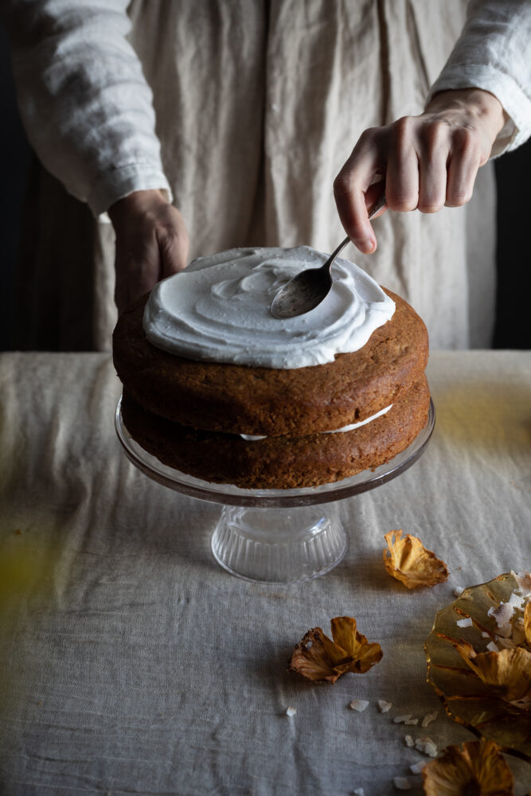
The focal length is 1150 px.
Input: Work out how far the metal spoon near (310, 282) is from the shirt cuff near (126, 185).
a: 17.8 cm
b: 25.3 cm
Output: b
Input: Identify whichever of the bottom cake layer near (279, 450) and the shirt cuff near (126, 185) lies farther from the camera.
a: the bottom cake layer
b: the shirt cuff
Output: b
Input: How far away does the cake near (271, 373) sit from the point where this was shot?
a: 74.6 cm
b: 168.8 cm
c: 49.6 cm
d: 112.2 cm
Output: a
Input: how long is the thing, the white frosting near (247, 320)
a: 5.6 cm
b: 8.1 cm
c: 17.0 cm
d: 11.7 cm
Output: c
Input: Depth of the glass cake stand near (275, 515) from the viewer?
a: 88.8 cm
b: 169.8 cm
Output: a
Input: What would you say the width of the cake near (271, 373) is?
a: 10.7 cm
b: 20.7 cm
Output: b
